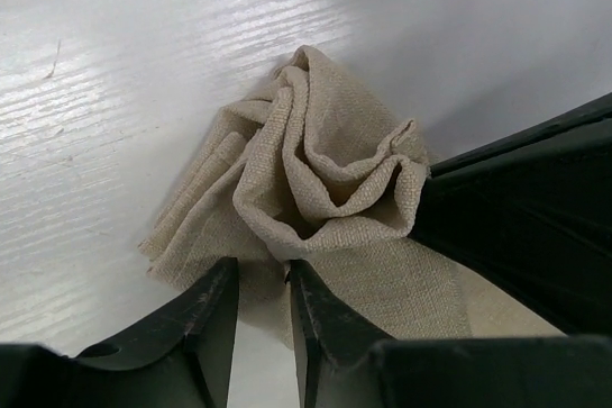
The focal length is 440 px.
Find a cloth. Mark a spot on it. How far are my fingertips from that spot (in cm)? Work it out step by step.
Where the fingertips would meet: at (263, 266), depth: about 14.9 cm
Cloth: at (306, 172), depth: about 12.2 cm
Forward = object depth - fingertip depth = 12.2 - 14.9 = -2.7 cm
Right of the fingertips: about 1.3 cm
Down from the fingertips: about -2.9 cm
Straight-line distance = sqrt(forward^2 + right^2 + down^2) = sqrt((-2.7)^2 + 1.3^2 + (-2.9)^2) = 4.2 cm
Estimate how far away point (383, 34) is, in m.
0.155
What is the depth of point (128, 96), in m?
0.140
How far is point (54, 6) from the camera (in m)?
0.129
